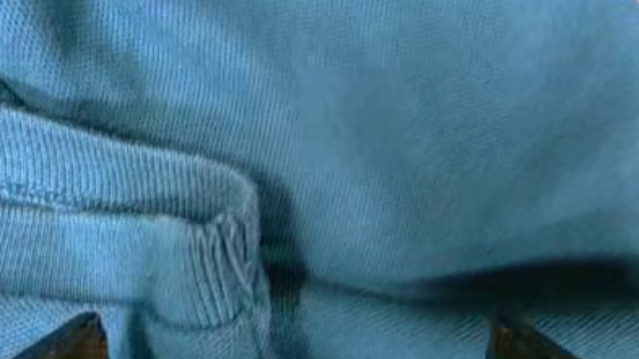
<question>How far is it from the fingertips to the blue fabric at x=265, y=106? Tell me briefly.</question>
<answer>5.0 centimetres from the fingertips.</answer>
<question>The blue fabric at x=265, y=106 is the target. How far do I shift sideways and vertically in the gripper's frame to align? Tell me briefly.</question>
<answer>You'd move 0.7 centimetres left and 3.0 centimetres up.</answer>
